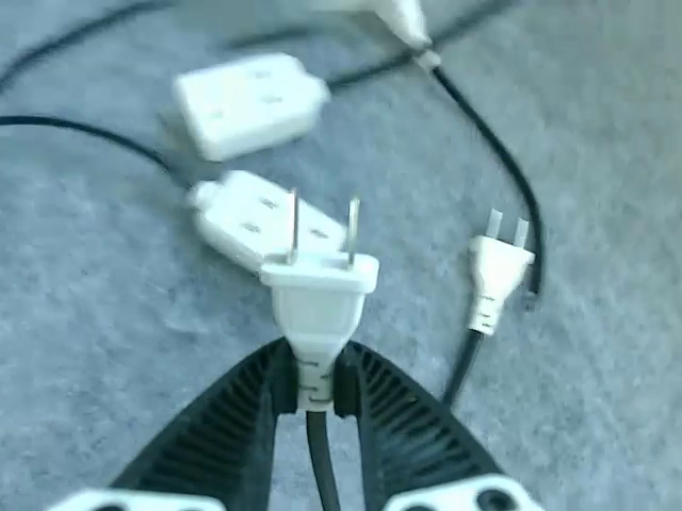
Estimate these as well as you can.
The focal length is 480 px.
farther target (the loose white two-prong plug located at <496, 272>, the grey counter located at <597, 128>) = The grey counter.
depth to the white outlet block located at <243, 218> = 0.177m.
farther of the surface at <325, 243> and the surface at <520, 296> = The surface at <520, 296>.
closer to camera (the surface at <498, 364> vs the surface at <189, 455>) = The surface at <189, 455>.
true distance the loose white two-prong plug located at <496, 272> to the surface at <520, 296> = 0.019m.
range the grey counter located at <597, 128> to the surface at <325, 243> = 0.153m.
